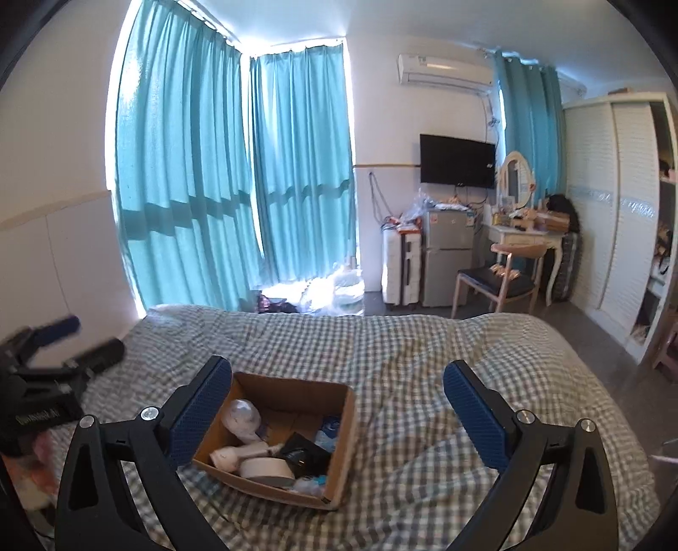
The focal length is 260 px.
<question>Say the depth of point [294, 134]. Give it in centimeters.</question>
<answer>209.8 cm</answer>
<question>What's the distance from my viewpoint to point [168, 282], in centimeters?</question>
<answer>119.5 cm</answer>
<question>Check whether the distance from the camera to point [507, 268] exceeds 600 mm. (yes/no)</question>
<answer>yes</answer>
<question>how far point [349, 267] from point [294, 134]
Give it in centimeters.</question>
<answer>133.0 cm</answer>
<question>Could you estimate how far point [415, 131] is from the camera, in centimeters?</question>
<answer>192.3 cm</answer>
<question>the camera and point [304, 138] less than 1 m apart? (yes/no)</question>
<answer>no</answer>
